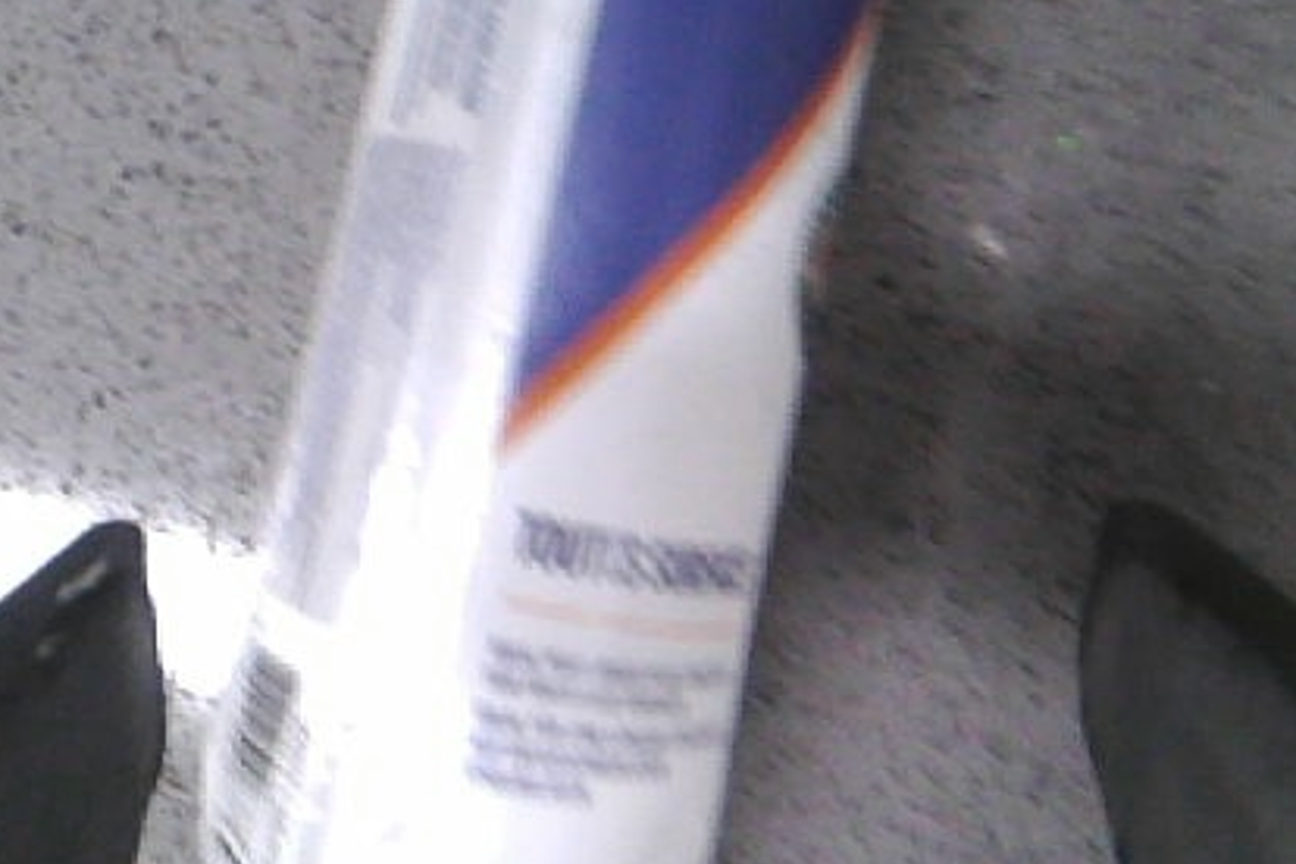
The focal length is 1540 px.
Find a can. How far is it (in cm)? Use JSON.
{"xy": [468, 737], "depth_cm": 18.7}
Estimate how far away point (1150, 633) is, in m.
0.10
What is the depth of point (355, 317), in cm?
20.2
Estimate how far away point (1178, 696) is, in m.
0.10
